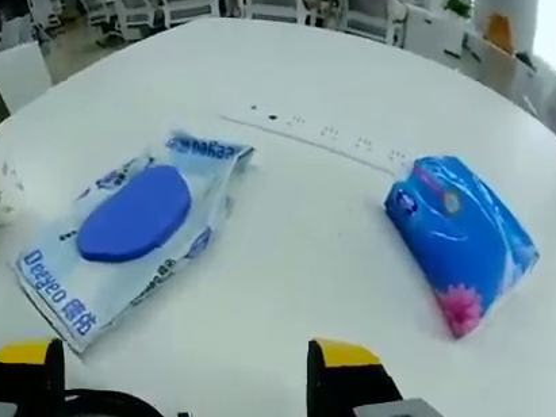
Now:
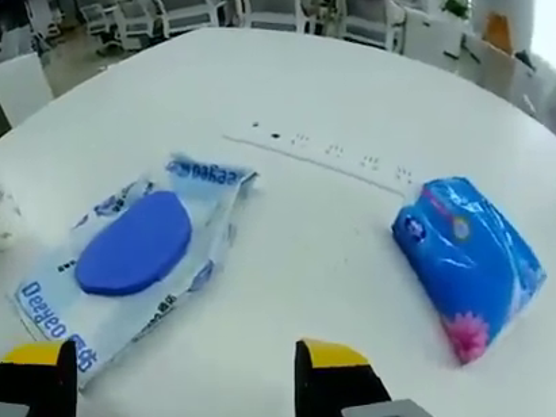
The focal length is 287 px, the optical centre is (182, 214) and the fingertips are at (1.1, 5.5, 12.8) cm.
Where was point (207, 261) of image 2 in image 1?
[205, 228]
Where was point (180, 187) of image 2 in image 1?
[180, 162]
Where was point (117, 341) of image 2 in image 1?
[115, 305]
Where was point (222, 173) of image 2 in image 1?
[221, 149]
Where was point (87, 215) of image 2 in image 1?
[89, 189]
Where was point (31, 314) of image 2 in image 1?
[32, 282]
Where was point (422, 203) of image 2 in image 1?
[414, 179]
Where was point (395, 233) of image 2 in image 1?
[388, 209]
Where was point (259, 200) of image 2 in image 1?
[255, 176]
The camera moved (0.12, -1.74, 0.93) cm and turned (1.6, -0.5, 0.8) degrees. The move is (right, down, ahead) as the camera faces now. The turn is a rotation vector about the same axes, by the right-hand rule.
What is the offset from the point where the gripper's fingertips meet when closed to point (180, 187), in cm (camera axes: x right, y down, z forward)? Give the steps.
Same point in image 1: (180, 162)
Lens distortion: small
Without the rotation = (180, 162) rotated by (-1.6, 0.5, -0.8) degrees = (182, 170)
Disparity in y = 170 - 187 = -17 px
Pixels from centre = 170 - 214 = -44 px
Depth = (focal length * move down - pixels from centre * move ahead) / disparity = (287 * (-1.74) - (-44) * 0.93) / (-17) = (-499.38 - (-40.92)) / (-17) = -458.46 / (-17) = 27.0 cm
Right of the camera = (x - centre x) * depth / focal length = (180 - 182) * 27.0 / 287 = -0.2 cm
Down from the camera = (y - centre y) * depth / focal length = (187 - 214) * 27.0 / 287 = -2.5 cm
Offset = (right, down, depth) - fingertips = (-0.2, -2.5, 27.0) - (1.1, 5.5, 12.8) = (-1.3, -8.0, 14.2) cm
Is that point where the fingertips would close? no
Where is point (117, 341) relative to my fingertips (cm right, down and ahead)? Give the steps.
Same point in image 1: (115, 305)
Lens distortion: too large to triangulate
Depth: about 17.7 cm
Right of the camera: about -4.5 cm
Down from the camera: about 8.6 cm
Offset = (right, down, depth) - fingertips = (-4.5, 8.6, 17.7) - (1.1, 5.5, 12.8) = (-5.6, 3.1, 4.9) cm
Is that point where the fingertips would close? no
